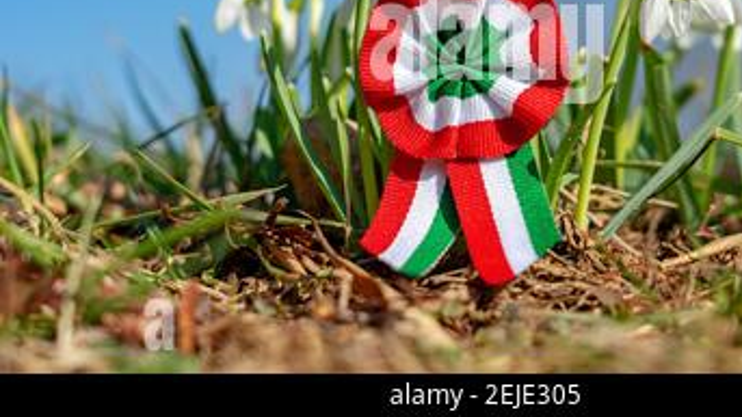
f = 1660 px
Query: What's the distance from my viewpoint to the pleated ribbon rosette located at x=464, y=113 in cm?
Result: Approximately 37.4 centimeters.
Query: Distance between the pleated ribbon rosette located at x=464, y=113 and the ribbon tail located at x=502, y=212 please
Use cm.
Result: About 2.4 centimeters.
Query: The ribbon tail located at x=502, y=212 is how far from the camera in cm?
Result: The camera is 36.7 centimeters from the ribbon tail located at x=502, y=212.
